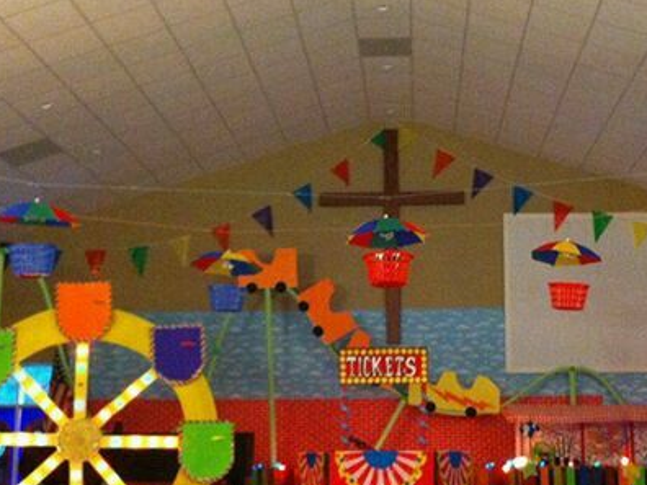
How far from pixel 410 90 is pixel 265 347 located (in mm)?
4101

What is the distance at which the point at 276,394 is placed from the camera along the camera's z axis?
55.0 feet

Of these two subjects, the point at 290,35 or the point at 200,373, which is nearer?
the point at 200,373

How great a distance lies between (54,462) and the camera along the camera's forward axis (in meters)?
10.9

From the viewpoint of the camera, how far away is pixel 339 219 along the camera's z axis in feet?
56.3

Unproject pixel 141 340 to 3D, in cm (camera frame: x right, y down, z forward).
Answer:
(-165, 89, 1109)

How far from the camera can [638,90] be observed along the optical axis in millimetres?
13067

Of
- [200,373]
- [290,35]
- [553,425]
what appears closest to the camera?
[200,373]

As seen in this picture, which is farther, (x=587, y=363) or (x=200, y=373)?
(x=587, y=363)

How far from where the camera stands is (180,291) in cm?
1713

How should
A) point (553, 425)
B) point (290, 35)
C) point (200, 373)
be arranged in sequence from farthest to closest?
point (553, 425) → point (290, 35) → point (200, 373)

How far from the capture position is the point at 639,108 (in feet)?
44.7

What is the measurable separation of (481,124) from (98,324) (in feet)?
23.9

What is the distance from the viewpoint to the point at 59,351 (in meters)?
13.9

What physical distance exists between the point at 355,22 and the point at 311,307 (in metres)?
4.68

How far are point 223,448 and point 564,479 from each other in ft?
15.2

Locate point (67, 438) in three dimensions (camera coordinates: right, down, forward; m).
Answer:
(-2.28, 1.75, 10.94)

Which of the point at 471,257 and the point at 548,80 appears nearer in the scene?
the point at 548,80

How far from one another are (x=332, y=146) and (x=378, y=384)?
11.8 feet

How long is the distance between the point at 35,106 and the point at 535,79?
5.56 metres

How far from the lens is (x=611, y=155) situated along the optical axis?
15.8 meters

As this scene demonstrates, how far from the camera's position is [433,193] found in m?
16.8

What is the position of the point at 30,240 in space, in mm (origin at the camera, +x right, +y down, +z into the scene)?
(-4049, -22, 16934)
